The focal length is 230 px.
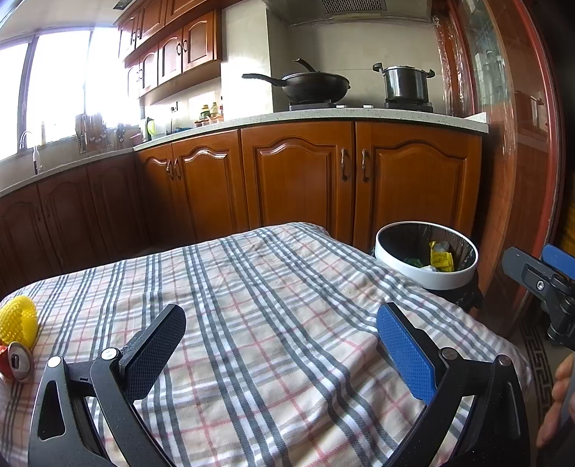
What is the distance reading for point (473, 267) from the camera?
0.911 feet

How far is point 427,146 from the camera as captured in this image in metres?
0.615

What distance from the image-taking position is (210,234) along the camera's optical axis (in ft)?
3.824

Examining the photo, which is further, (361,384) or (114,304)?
(114,304)

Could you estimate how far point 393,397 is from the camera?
150 mm

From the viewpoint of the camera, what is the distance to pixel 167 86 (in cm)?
135.8

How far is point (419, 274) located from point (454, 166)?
0.540m

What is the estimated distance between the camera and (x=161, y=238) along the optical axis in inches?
54.47

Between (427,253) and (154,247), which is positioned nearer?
(427,253)

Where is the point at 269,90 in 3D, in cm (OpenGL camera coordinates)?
(-8.6, 74.2, -104.3)

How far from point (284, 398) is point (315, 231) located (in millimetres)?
344

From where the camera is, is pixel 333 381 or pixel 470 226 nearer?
pixel 333 381

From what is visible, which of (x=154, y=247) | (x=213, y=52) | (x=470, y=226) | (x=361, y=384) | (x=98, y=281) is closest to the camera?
(x=361, y=384)

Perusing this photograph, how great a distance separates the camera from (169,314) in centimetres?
8.7

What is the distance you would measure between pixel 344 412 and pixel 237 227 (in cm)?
98.2

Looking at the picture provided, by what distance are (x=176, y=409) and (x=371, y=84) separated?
144.0cm

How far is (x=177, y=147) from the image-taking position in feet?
3.446

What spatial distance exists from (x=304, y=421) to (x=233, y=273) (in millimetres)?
256

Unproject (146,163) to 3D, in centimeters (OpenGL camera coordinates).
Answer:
(-86.3, 43.8, -120.2)

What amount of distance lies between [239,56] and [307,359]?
1.421m

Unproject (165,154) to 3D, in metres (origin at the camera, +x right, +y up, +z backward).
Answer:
(-0.663, 0.439, -1.104)

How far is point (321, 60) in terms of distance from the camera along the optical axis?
1.081m

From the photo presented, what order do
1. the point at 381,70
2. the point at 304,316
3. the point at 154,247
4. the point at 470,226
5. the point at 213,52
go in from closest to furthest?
the point at 304,316 < the point at 470,226 < the point at 381,70 < the point at 213,52 < the point at 154,247
